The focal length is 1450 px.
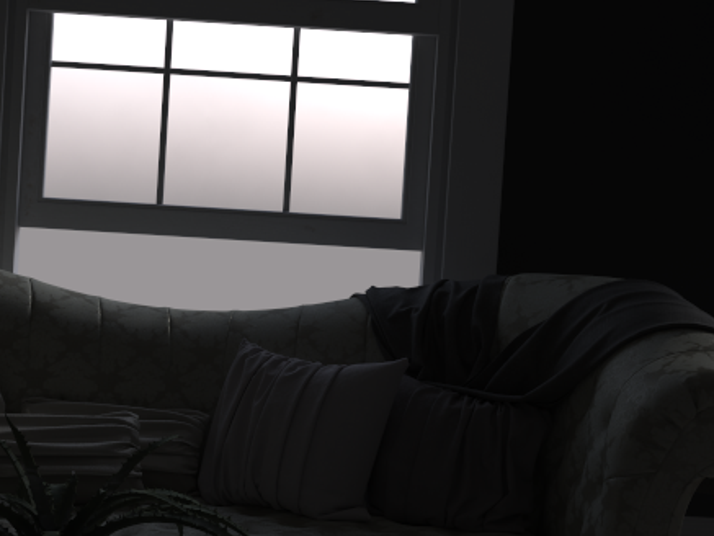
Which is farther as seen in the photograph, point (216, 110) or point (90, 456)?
point (216, 110)

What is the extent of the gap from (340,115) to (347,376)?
1.27 m

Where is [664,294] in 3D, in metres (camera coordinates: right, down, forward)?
(0.81, 0.07, 3.89)

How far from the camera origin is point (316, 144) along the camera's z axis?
4.90 metres

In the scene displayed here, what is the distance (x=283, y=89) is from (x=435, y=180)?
60cm

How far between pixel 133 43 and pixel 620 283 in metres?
1.88

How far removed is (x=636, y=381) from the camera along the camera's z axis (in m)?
3.49

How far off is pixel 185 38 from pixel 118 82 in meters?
0.27

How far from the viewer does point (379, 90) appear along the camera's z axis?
16.1ft

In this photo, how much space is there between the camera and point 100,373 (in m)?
4.19

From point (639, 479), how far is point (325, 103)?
6.65 feet

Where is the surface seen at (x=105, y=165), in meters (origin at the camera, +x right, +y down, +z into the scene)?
(-0.85, -0.34, 4.85)

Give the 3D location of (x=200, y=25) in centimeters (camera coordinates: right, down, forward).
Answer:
(-53, -82, 487)

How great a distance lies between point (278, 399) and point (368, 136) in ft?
4.26

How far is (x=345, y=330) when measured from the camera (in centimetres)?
429

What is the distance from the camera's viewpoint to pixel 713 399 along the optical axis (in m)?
3.31

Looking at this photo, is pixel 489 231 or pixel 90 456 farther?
pixel 489 231

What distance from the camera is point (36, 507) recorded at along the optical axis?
1688 mm

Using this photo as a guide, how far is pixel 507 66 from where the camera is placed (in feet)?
15.9

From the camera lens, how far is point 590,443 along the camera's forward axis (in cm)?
363
